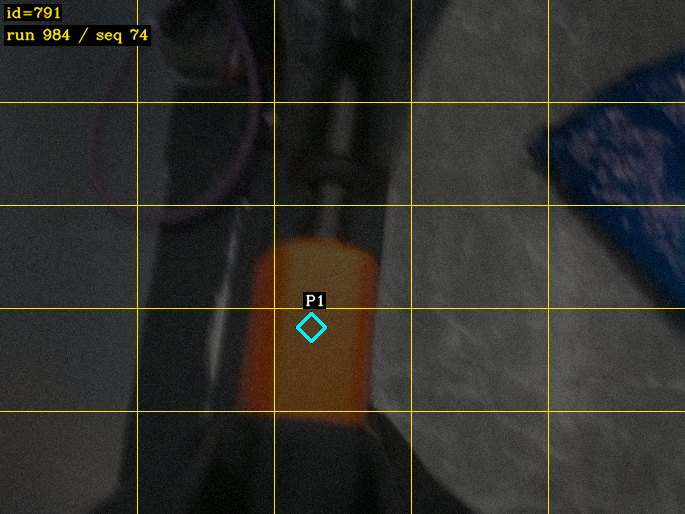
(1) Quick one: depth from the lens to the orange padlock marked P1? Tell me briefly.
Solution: Roughly 10.1 centimetres.
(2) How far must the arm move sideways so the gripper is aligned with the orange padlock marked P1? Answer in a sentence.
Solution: It comes to 0.4 centimetres to the right.
